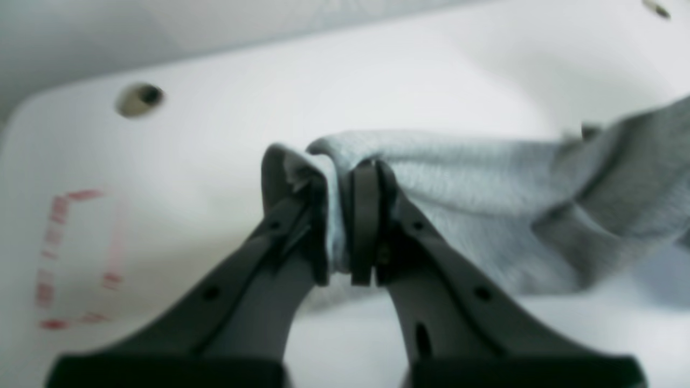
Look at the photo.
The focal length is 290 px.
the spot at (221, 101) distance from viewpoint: 43.1 centimetres
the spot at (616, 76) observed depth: 38.3 centimetres
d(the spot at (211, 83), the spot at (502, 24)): 47.6 centimetres
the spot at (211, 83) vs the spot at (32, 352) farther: the spot at (211, 83)
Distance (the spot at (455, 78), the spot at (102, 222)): 48.5 centimetres
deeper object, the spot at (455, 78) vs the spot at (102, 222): the spot at (455, 78)
